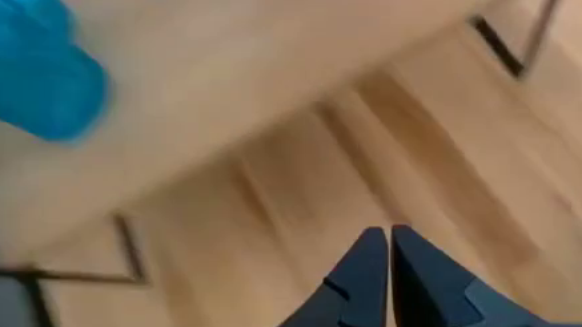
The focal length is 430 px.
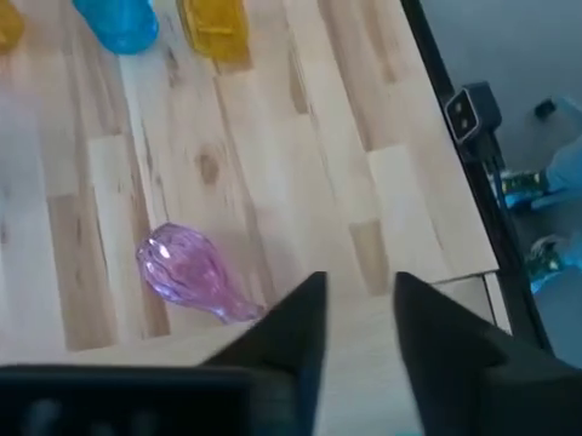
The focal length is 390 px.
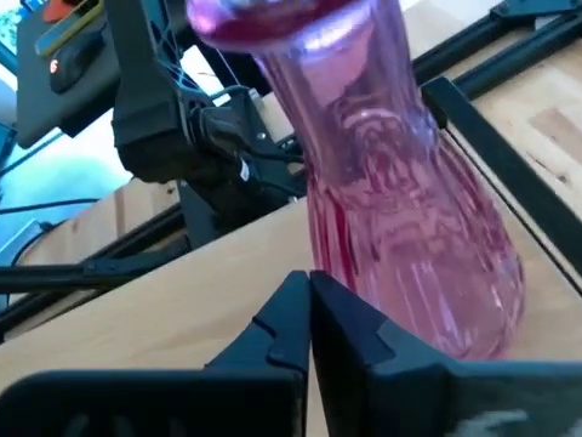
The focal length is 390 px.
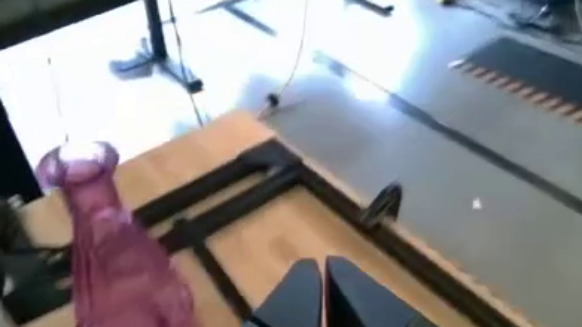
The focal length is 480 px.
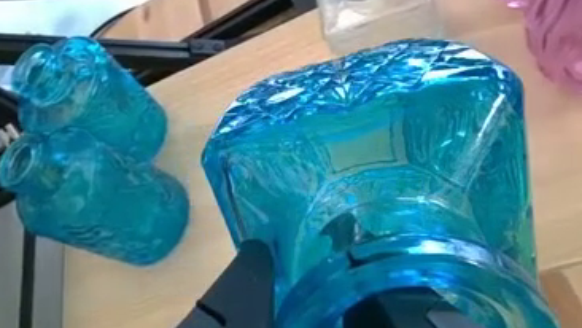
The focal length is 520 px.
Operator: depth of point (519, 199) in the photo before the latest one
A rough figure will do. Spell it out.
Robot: one hundred eighty-three centimetres
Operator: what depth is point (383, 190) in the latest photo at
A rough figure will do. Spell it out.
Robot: ten centimetres
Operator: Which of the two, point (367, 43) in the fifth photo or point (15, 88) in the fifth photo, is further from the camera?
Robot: point (15, 88) in the fifth photo
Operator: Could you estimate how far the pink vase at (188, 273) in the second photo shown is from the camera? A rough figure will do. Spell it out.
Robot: thirty-two centimetres
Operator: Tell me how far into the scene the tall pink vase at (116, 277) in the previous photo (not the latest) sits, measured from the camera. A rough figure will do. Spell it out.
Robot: twenty-two centimetres
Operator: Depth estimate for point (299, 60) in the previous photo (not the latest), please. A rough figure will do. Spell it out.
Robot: two hundred sixty-six centimetres
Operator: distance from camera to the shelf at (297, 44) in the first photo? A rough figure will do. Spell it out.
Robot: twenty-eight centimetres
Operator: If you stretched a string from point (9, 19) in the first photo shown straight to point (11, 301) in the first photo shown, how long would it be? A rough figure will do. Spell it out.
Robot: thirty-three centimetres
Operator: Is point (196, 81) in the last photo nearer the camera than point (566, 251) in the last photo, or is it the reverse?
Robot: point (566, 251) in the last photo
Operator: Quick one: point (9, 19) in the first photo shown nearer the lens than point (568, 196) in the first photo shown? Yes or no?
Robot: yes
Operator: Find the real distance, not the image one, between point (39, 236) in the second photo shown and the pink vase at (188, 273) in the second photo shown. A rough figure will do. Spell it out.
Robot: sixteen centimetres
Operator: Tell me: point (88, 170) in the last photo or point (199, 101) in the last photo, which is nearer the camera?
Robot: point (88, 170) in the last photo
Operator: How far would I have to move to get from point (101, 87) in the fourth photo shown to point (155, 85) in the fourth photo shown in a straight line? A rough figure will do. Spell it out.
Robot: twenty-seven centimetres
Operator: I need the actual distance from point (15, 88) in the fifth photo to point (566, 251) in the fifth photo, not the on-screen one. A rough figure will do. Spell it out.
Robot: thirty centimetres
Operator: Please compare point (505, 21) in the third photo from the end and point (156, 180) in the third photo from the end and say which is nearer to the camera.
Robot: point (156, 180) in the third photo from the end
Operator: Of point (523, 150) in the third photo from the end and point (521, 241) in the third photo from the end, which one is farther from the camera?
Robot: point (523, 150) in the third photo from the end
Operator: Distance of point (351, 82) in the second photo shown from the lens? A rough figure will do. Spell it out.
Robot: forty-two centimetres
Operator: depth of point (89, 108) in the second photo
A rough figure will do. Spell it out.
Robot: forty-one centimetres
